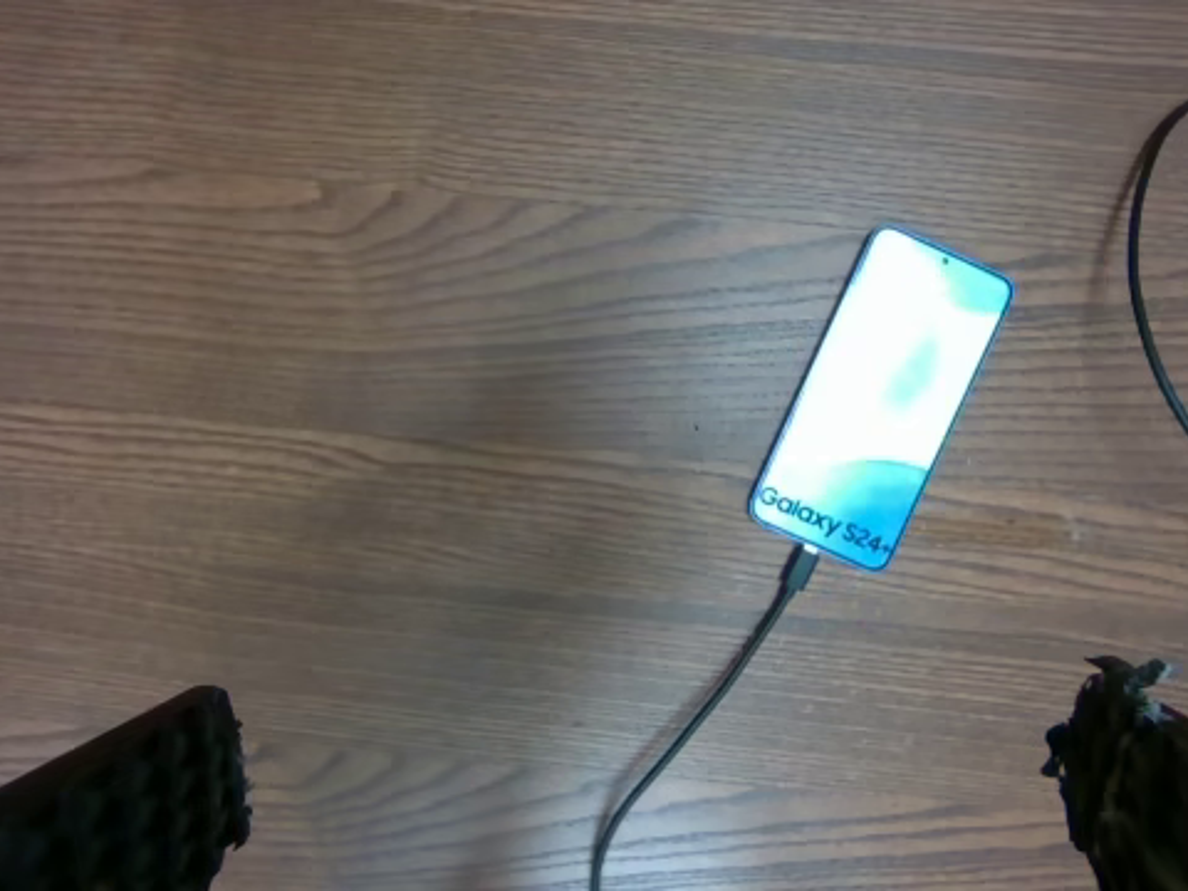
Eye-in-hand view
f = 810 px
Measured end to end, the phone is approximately 6.2 inches.
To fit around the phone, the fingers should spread 3.0 inches.
